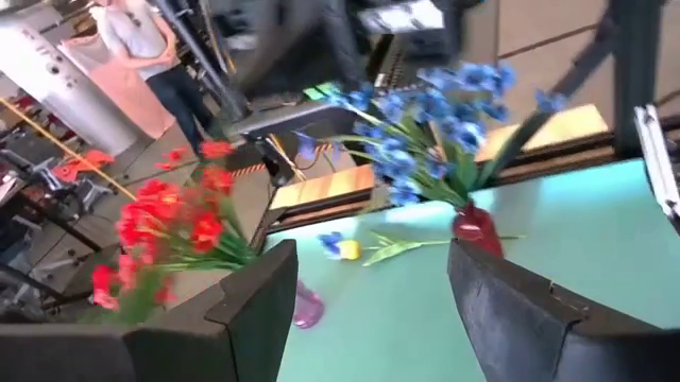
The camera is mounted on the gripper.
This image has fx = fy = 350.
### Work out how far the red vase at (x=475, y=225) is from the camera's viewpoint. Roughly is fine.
Approx. 47 centimeters

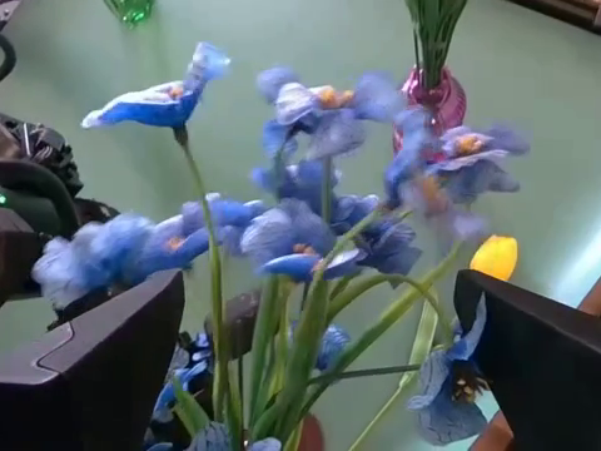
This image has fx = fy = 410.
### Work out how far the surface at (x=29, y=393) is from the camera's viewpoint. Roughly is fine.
Approx. 5 centimeters

